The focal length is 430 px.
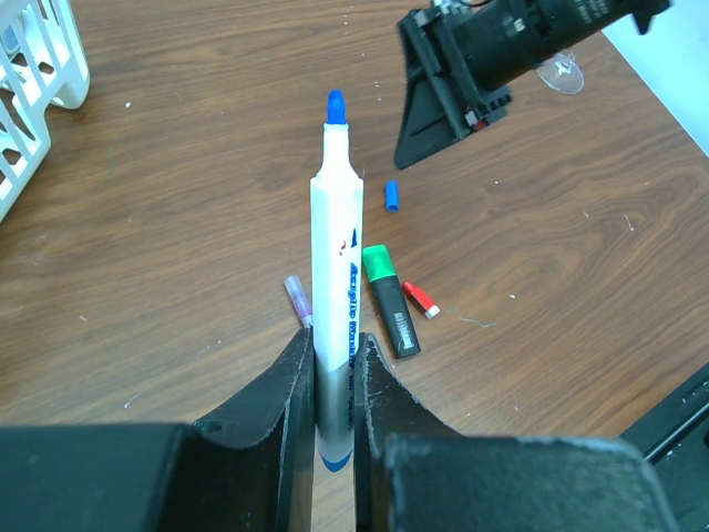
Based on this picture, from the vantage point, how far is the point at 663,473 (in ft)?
1.318

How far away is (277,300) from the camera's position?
0.377 metres

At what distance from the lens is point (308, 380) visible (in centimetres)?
10.3

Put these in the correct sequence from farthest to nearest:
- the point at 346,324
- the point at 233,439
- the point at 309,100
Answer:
the point at 309,100 > the point at 346,324 > the point at 233,439

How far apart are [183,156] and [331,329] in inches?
14.23

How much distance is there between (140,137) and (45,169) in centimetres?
8.2

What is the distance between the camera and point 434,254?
43.7 centimetres

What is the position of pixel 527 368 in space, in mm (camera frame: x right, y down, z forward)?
(159, 95, 412)

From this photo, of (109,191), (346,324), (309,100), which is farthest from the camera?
(309,100)

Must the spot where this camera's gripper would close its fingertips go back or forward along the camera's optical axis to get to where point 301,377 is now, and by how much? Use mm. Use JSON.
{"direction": "back", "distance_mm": 46}

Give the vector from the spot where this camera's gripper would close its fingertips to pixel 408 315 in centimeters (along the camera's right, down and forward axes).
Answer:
(5.0, 1.7, 24.0)

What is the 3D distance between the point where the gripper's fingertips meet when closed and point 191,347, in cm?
23.7

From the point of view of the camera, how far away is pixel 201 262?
0.374m

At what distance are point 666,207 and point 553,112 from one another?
192 mm

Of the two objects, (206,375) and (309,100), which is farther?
(309,100)

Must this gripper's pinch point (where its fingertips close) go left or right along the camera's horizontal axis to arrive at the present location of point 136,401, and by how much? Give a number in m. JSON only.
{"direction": "left", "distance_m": 0.159}

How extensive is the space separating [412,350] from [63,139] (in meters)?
0.367

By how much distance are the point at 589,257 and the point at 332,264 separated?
0.468 metres

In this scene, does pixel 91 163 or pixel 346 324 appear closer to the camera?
pixel 346 324

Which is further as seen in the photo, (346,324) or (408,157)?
(408,157)

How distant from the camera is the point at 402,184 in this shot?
46.2 centimetres

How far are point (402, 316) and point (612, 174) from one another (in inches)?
14.69

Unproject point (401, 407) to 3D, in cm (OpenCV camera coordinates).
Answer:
(0.8, 2.8, 8.6)

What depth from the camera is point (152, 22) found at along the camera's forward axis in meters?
0.466

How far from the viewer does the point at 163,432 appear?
0.035 m

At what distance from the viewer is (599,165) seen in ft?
1.825

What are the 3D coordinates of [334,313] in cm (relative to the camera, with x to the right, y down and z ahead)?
(-0.7, 1.1, 11.0)
